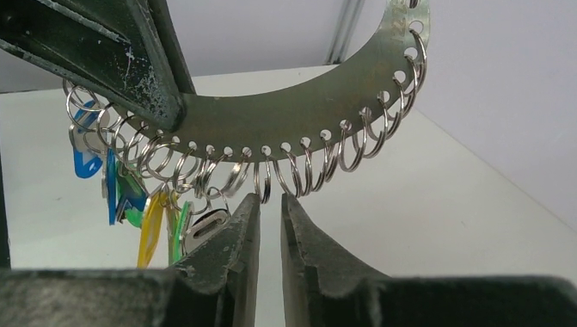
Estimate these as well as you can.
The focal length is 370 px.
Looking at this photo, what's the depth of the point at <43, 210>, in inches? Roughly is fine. roughly 15 in
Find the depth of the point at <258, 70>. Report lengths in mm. roughly 816 mm
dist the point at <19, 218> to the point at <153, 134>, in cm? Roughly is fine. roughly 32 cm
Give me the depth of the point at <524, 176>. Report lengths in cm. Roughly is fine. roughly 61 cm
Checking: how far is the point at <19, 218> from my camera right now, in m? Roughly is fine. roughly 0.37 m
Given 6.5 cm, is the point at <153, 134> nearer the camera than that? no
